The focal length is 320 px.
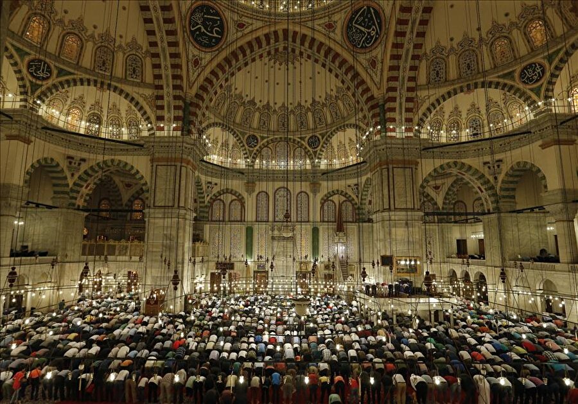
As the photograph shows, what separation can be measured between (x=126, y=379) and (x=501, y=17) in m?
19.8

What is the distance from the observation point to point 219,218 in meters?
23.1

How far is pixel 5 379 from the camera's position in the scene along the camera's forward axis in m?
6.62

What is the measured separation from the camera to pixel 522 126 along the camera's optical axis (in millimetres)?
15648

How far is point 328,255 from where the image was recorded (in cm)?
2275

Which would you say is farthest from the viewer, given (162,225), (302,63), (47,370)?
(302,63)

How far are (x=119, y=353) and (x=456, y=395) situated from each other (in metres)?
8.08

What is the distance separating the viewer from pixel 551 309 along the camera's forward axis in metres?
15.9

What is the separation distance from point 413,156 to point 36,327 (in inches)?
666

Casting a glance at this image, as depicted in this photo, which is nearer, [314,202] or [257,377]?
[257,377]

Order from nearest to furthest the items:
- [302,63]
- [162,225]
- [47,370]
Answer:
[47,370]
[162,225]
[302,63]

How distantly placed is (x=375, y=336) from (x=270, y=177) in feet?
49.3

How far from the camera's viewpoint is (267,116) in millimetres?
23641

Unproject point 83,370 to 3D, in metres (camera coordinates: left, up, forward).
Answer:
(4.62, -3.79, 7.18)

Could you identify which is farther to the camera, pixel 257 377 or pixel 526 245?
pixel 526 245

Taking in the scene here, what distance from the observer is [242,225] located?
23.1 meters

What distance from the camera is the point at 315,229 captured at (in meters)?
23.1

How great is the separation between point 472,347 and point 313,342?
457 centimetres

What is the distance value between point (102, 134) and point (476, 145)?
21269mm

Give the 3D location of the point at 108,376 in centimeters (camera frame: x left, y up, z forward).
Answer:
(398, -386, 707)

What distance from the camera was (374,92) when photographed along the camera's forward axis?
16406 mm

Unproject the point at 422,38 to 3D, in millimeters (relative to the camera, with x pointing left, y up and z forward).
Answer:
(-6038, 7356, 14430)

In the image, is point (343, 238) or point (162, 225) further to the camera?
point (343, 238)
